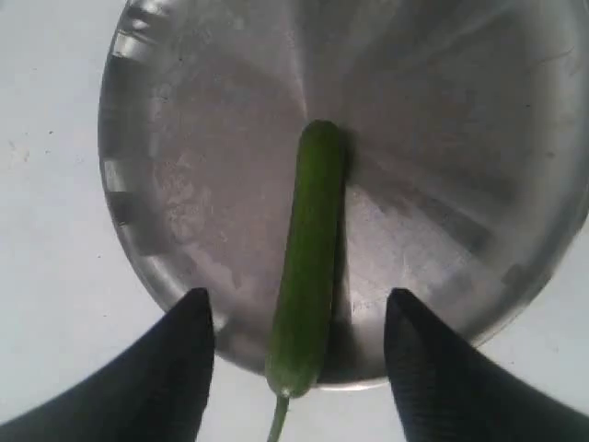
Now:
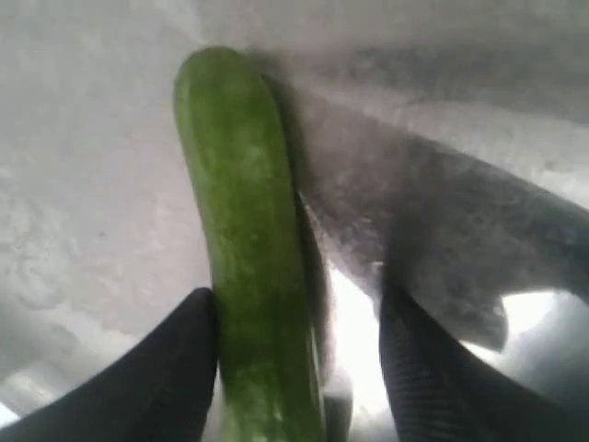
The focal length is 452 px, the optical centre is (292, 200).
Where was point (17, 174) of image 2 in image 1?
[194, 168]
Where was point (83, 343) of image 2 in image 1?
[198, 268]
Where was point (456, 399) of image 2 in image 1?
on the gripper
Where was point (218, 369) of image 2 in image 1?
on the gripper
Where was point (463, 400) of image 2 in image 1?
on the gripper
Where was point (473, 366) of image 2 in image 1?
on the gripper
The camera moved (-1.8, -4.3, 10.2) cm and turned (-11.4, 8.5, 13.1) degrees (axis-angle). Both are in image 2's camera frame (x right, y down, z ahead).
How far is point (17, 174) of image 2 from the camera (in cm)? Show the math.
In image 1: (194, 168)
Lens distortion: small
With the camera's turn undone = (194, 168) rotated by (11.4, -8.5, -13.1) degrees = (101, 105)
Parallax in x = 101 − 17 = 84 px
Pixels from centre = 101 − 292 = -191 px
Depth = (focal length × move right − pixels from centre × move ahead) ÷ parallax = (452 × (-1.8) − (-191) × 10.2) ÷ 84 = (-813.6 − (-1948.2)) ÷ 84 = 1134.6 ÷ 84 = 13.5 cm
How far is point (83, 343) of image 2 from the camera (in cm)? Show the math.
In image 1: (198, 268)
Lens distortion: small
With the camera's turn undone = (198, 268) rotated by (11.4, -8.5, -13.1) degrees = (136, 207)
Parallax in y = 207 − 343 = -136 px
Pixels from centre = 207 − 200 = 7 px
Depth = (focal length × move down − pixels from centre × move ahead) ÷ parallax = (452 × (-4.3) − 7 × 10.2) ÷ (-136) = (-1943.6 − 71.4) ÷ (-136) = -2015 ÷ (-136) = 14.8 cm
